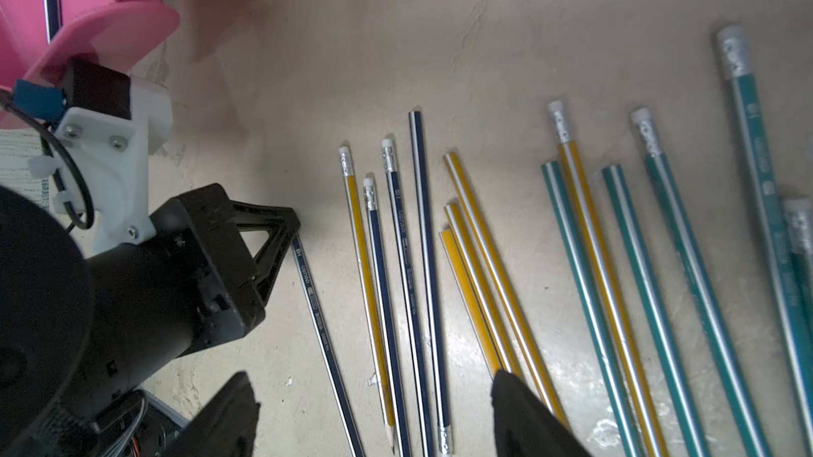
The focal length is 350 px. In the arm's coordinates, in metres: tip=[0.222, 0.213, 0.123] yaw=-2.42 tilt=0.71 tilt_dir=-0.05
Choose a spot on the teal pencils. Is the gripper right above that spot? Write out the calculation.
Teal pencils: at (758, 172)
Going straight down, the gripper lands at: (477, 305)
Error right in the picture ≈ 0.104 m
Error up in the picture ≈ 0.063 m
Picture right, in the arm's axes = (cos(yaw), sin(yaw)) = (cos(-2.42), sin(-2.42)) = (-0.751, -0.661)
Picture up, in the arm's axes = (-sin(yaw), cos(yaw)) = (0.661, -0.751)
Move = error right × picture right + error up × picture up = 0.104 × (-0.751, -0.661) + 0.063 × (0.661, -0.751) = (-0.036, -0.116) m
New position = tip + move = (0.222, 0.213) + (-0.036, -0.116) = (0.186, 0.097) m
Length of the move = √((-0.036)² + (-0.116)²) = 0.121 m
Lined up (within 0.02 m)? 0.121 ≥ 0.02, so no
